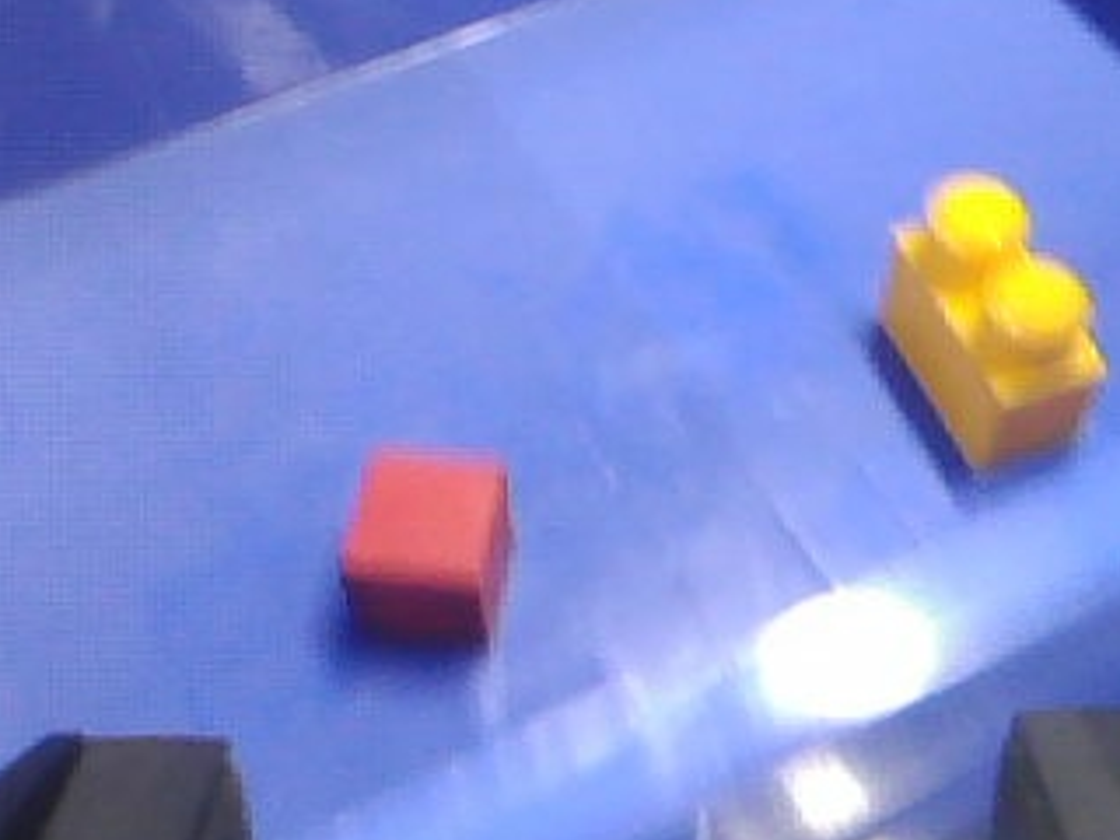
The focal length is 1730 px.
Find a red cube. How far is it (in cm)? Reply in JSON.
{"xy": [425, 544], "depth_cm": 40.7}
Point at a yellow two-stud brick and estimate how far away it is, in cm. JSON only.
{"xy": [992, 330], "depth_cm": 43.4}
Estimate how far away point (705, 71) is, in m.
0.57
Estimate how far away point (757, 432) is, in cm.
47.1
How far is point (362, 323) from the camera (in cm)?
50.3
